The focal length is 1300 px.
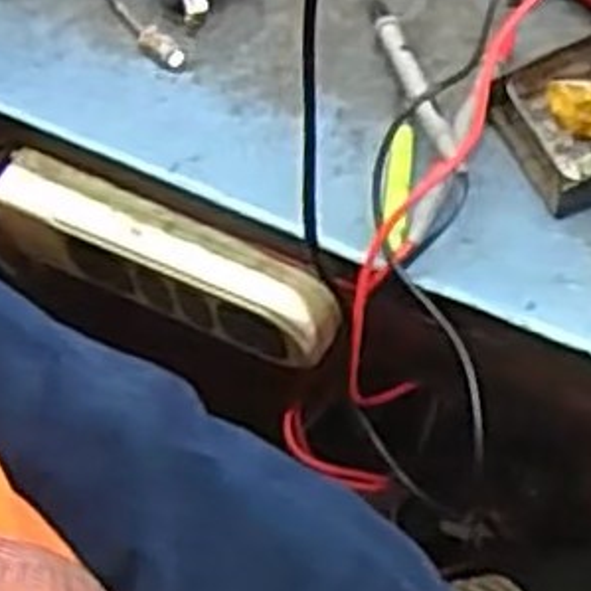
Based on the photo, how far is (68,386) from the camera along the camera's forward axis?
47.5cm

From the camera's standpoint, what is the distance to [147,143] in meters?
0.595

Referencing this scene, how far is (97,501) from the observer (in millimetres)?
458

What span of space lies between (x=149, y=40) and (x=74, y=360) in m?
0.201

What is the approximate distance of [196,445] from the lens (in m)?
0.487

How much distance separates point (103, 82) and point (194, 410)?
0.195 meters

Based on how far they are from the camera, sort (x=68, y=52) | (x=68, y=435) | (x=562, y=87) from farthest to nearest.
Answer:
(x=68, y=52)
(x=562, y=87)
(x=68, y=435)

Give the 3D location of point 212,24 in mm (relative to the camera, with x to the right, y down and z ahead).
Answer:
(-40, -132, 633)

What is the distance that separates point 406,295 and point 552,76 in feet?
0.408

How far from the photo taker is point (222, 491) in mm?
475

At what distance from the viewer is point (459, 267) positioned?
0.538 meters

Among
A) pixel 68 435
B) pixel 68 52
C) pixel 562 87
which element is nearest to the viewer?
pixel 68 435

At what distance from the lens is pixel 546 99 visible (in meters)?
0.574

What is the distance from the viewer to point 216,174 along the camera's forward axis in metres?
0.583

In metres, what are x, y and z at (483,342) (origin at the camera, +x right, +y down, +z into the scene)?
(0.079, 0.020, 0.551)

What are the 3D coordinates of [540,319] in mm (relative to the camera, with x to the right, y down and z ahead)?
(99, 10, 525)

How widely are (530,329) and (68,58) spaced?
0.869 feet

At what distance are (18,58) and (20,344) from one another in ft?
0.681

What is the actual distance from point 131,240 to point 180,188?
0.115 feet

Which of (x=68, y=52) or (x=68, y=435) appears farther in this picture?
(x=68, y=52)

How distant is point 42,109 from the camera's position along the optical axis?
24.07 inches

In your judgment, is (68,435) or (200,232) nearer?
(68,435)

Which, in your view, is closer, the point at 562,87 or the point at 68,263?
the point at 562,87
